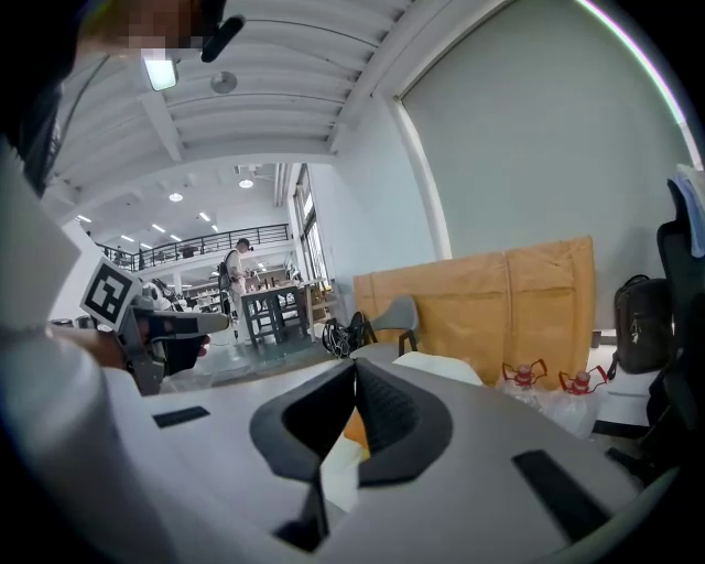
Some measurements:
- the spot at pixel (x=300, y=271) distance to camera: 5.5 m
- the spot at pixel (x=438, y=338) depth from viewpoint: 1.1 m
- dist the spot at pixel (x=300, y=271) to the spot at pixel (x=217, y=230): 3.5 m
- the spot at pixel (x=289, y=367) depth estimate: 1.6 m
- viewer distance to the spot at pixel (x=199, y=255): 4.9 m
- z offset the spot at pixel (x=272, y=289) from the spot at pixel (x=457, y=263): 1.3 m
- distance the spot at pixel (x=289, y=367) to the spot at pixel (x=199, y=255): 6.3 m
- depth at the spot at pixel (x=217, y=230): 4.9 m
